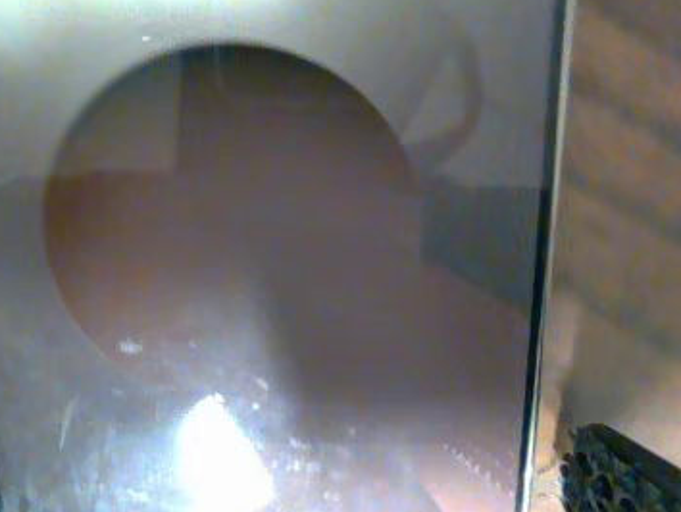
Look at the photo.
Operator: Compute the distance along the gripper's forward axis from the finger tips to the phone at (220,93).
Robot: 0.007 m.
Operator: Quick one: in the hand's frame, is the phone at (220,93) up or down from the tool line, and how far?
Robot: Up 0.055 m.
